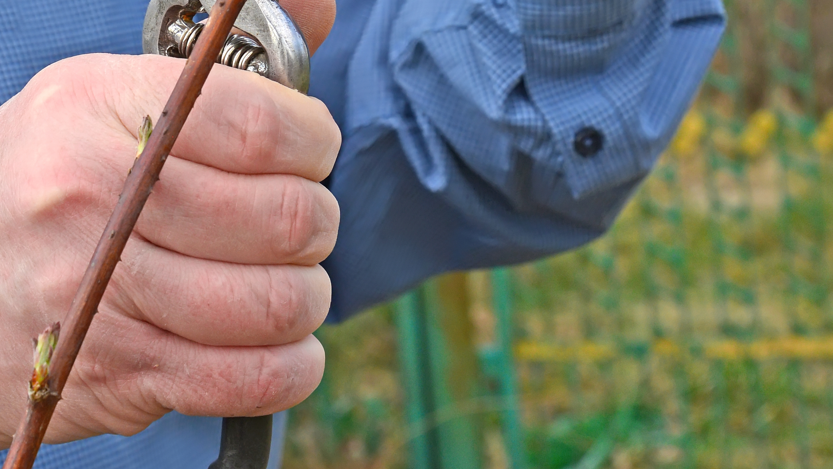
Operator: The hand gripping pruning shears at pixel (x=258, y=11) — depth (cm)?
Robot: 42.3 centimeters.
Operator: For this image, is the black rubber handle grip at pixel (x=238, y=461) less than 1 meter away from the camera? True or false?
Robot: True.
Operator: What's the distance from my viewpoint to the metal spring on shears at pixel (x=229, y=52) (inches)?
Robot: 16.9 inches.
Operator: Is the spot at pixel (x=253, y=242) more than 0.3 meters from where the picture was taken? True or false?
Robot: True.
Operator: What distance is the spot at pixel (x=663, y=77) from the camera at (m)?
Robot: 0.608 meters.
